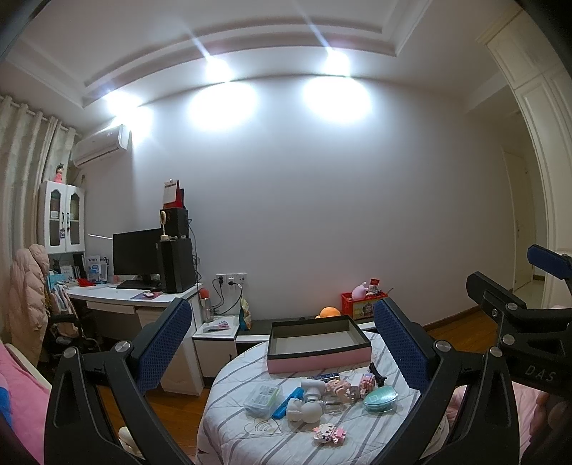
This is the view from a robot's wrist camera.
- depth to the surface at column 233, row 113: 1.7 m
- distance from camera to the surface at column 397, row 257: 1.7 m
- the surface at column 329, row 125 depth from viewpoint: 1.7 m
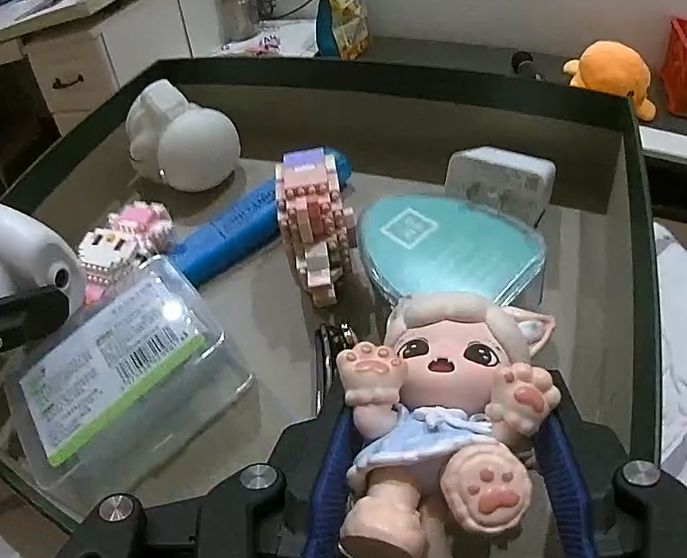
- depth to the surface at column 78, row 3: 0.8 m
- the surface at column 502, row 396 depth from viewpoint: 0.1 m
